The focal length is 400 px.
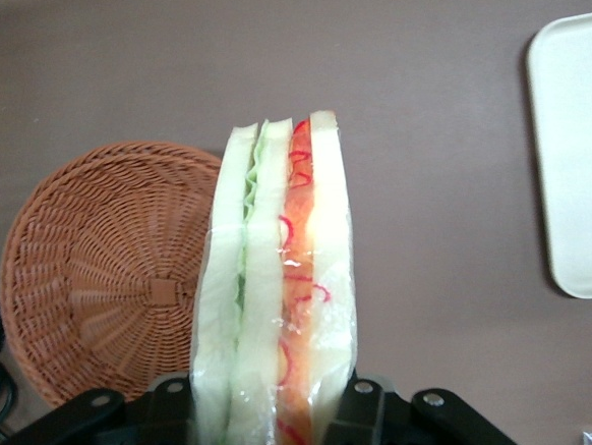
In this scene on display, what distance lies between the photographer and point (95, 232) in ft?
1.32

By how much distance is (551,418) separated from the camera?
39.6cm

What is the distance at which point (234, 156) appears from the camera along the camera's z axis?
14.9 cm

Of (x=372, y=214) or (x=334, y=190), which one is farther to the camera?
(x=372, y=214)

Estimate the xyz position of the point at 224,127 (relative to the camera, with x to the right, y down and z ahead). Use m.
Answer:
(-0.072, -0.095, 0.400)

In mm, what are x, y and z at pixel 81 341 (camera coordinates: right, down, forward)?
(-225, 125, 419)

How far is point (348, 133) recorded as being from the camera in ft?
1.28

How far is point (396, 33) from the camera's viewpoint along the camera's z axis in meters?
0.38

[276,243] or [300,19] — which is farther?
[300,19]

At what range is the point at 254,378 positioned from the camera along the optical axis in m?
0.10

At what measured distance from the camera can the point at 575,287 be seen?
0.38m

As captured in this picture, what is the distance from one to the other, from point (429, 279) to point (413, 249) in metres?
0.04

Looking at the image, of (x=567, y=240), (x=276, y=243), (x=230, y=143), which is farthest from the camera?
(x=567, y=240)

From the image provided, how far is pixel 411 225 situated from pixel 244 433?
0.32 metres

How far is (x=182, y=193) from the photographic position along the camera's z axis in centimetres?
39.2

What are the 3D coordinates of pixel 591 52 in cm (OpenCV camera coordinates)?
(27.8, -16.0, 36.1)

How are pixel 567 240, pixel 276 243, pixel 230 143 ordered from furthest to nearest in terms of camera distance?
pixel 567 240 > pixel 230 143 > pixel 276 243

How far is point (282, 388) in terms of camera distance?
103 mm

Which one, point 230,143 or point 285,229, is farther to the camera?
point 230,143

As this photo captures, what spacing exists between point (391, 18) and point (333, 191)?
0.32 meters

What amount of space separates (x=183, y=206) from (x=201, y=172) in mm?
57

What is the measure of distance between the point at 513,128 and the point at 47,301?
492mm

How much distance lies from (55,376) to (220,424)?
37.1cm
